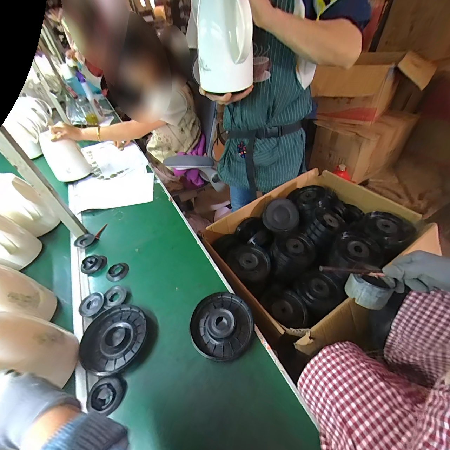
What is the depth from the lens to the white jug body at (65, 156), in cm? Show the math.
Opposite edges: (47, 130), (78, 180)
Actual size across the view ≈ 26.2 cm
Apparent size = √((78 − 47)² + (180 − 130)²) = 59 px
Focal length ≈ 210 px
Depth = focal length × actual size ÷ apparent size = 210 × 26.2 ÷ 59 = 93.3 cm
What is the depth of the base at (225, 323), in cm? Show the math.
Opposite edges: (221, 292), (221, 362)
Actual size across the view ≈ 15.8 cm
Apparent size = 362 − 292 = 70 px
Depth = focal length × actual size ÷ apparent size = 210 × 15.8 ÷ 70 = 47.4 cm
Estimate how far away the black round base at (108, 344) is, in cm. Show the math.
Opposite edges: (111, 307), (111, 374)
Actual size across the view ≈ 15.4 cm
Apparent size = 374 − 307 = 67 px
Depth = focal length × actual size ÷ apparent size = 210 × 15.4 ÷ 67 = 48.3 cm
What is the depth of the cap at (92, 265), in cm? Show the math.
Opposite edges: (81, 271), (106, 257)
Actual size across the view ≈ 8.6 cm
Apparent size = √((106 − 81)² + (271 − 257)²) = 29 px
Depth = focal length × actual size ÷ apparent size = 210 × 8.6 ÷ 29 = 62.3 cm
